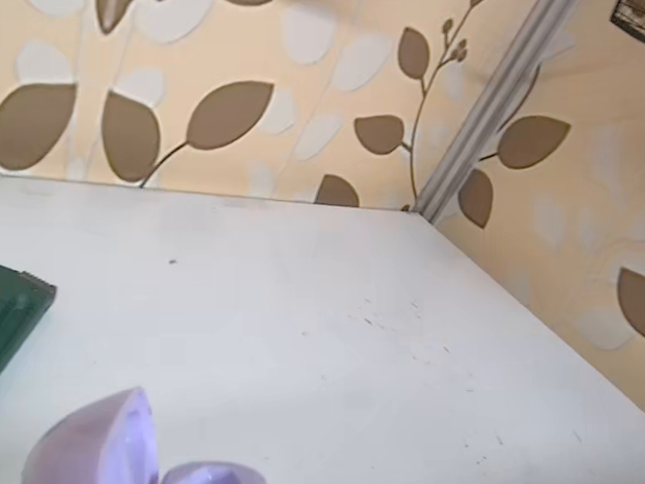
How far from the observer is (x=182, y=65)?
573 mm

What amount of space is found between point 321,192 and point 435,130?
0.667 feet

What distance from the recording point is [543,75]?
34.99 inches

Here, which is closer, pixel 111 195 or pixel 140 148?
pixel 111 195

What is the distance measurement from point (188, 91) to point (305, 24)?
15.0 cm

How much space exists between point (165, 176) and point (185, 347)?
27.7 centimetres

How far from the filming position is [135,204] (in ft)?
1.806

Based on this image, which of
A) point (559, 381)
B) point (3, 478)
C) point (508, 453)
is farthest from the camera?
point (559, 381)

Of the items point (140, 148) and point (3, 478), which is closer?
point (3, 478)

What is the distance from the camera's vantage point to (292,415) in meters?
0.409

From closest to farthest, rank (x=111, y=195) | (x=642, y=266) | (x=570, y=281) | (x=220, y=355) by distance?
(x=220, y=355) → (x=111, y=195) → (x=642, y=266) → (x=570, y=281)

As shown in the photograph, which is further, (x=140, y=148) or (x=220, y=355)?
(x=140, y=148)

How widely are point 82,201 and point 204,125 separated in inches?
6.94

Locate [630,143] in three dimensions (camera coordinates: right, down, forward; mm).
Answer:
(376, -110, 810)

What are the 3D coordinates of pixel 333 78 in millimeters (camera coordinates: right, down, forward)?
(6, -183, 710)

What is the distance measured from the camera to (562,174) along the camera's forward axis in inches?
34.05

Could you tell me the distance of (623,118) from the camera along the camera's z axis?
2.688 ft

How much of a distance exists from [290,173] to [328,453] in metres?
0.426

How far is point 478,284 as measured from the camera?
31.44 inches

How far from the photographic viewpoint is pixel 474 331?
0.673m

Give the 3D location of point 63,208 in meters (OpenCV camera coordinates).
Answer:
(-0.241, -0.030, 0.482)

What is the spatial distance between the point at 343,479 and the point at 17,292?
0.831 feet

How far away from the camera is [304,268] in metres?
0.606
